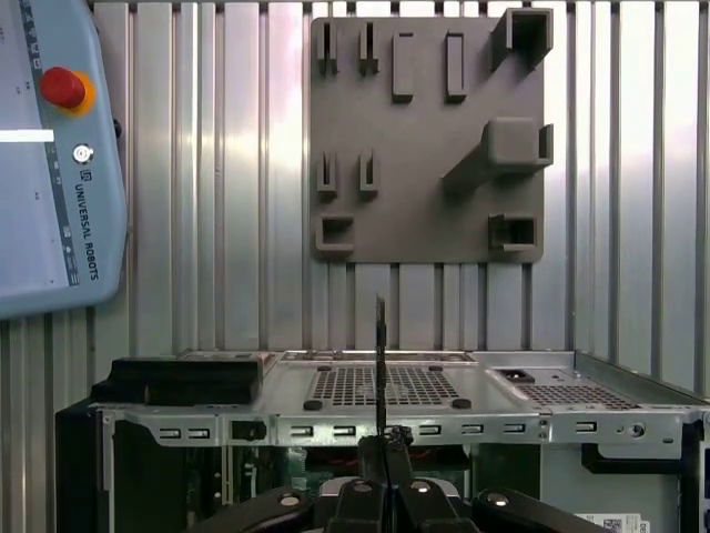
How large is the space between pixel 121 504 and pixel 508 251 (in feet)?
1.03

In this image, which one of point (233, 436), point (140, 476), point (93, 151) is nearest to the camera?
point (233, 436)

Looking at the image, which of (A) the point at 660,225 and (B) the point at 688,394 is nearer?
(B) the point at 688,394

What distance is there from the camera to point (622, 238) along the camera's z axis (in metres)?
0.39

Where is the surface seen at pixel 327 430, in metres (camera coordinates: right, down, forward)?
(-0.013, 0.081, 0.226)

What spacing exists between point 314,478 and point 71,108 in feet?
1.22

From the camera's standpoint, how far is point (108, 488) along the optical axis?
0.768 ft

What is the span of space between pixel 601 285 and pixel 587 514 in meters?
0.21

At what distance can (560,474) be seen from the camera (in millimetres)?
242

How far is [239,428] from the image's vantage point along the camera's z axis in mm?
227

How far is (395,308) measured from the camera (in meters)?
0.40

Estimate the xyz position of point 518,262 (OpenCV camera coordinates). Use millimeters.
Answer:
(147, -9, 391)

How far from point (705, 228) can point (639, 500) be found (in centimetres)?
27.3

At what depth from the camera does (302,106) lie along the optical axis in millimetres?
392

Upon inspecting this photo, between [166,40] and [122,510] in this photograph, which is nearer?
[122,510]

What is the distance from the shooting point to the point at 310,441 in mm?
227

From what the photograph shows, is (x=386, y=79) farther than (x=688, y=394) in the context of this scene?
Yes

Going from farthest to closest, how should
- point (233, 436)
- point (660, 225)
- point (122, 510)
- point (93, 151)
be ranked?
1. point (660, 225)
2. point (93, 151)
3. point (122, 510)
4. point (233, 436)

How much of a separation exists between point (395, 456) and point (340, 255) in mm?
262

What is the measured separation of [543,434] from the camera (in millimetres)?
228

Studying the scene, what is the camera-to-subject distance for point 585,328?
15.44 inches

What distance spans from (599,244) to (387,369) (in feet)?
0.75

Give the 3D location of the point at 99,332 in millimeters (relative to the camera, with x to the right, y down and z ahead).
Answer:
(-232, 55, 398)
